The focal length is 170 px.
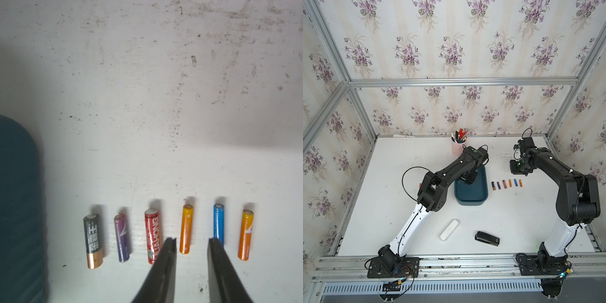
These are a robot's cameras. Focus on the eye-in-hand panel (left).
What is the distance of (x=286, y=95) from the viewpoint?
12.6cm

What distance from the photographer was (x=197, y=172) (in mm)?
155

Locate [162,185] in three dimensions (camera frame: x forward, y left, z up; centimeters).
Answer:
(16.6, -1.2, -3.1)

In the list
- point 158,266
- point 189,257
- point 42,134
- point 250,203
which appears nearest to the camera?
point 158,266

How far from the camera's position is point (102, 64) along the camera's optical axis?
0.17 meters

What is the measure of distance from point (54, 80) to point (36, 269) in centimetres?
17.1

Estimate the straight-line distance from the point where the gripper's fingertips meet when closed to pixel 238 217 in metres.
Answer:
0.08

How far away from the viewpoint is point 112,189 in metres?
0.18

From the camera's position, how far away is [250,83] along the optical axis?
5.29 inches

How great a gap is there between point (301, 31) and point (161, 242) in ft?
0.72

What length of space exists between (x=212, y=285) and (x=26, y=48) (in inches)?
9.32

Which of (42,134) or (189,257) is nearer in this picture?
(189,257)

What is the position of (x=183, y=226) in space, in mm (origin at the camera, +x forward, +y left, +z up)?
(157, -31, -65)

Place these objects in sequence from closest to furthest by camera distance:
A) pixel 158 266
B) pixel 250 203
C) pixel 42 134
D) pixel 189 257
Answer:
1. pixel 158 266
2. pixel 250 203
3. pixel 189 257
4. pixel 42 134

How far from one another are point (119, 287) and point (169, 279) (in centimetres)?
14.8

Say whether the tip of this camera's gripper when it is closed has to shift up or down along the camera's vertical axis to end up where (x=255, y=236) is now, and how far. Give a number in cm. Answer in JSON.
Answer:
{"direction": "down", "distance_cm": 2.5}

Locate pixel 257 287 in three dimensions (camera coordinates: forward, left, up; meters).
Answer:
(0.150, -0.105, -0.126)

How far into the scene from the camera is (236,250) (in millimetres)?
152

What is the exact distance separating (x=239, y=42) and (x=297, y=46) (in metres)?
0.05

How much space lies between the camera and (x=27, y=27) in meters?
0.19

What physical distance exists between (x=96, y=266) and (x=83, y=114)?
140 millimetres

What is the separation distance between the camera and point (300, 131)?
0.13 m

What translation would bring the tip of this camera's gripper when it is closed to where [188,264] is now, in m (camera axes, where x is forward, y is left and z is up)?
(0.074, -0.017, -0.056)

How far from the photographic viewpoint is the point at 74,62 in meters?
0.18

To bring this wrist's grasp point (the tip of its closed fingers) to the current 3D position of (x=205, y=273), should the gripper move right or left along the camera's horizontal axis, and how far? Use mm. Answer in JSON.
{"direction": "right", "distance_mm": 33}

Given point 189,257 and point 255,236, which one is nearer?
point 255,236

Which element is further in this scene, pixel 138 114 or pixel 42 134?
pixel 42 134
